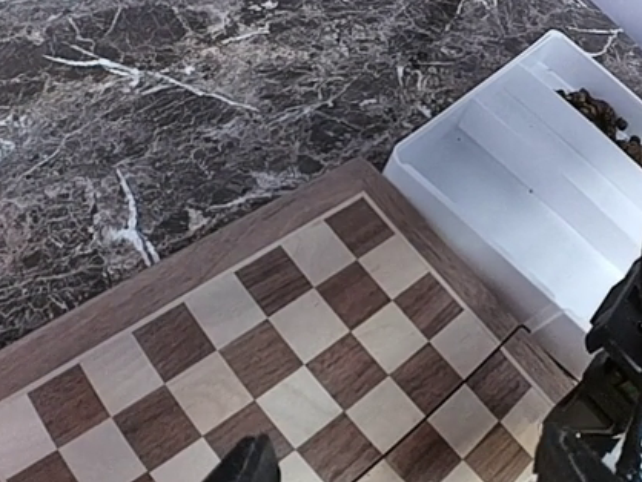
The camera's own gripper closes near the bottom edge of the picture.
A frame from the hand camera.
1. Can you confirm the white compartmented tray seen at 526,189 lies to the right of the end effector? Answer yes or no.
yes
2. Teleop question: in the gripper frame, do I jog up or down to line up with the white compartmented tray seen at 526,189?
down
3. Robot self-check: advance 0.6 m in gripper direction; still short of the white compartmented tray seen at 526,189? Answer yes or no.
no
